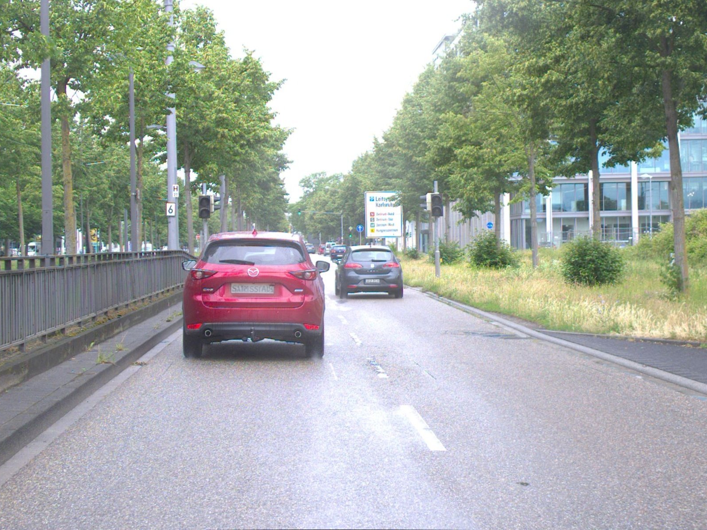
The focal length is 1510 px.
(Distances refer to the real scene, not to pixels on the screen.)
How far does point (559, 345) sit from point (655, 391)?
760 cm

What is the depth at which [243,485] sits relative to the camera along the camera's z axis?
9.57m

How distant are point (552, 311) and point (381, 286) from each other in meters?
12.0

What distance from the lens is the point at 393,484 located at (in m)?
9.76

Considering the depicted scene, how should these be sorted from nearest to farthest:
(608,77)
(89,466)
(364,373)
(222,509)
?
(222,509)
(89,466)
(364,373)
(608,77)

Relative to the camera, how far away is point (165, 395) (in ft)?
50.3

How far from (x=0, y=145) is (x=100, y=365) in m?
56.4

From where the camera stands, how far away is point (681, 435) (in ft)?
39.8

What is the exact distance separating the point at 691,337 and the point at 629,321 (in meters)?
3.03

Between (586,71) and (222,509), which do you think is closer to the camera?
(222,509)

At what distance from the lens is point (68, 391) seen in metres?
13.9

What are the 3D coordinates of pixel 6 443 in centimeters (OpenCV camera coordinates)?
(-241, 123, 1050)

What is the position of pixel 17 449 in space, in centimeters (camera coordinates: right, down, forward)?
(-233, 127, 1047)

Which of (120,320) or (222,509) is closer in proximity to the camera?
(222,509)

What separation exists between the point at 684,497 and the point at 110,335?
11.8 m

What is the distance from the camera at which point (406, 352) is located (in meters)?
21.7

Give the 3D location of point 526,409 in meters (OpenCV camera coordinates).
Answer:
(1.58, 1.31, 13.90)

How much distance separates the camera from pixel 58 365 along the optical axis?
15.6m

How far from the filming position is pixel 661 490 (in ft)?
30.9

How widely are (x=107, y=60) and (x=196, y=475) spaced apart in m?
13.0

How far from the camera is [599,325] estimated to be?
25221mm

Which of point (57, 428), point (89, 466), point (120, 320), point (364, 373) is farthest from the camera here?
point (120, 320)
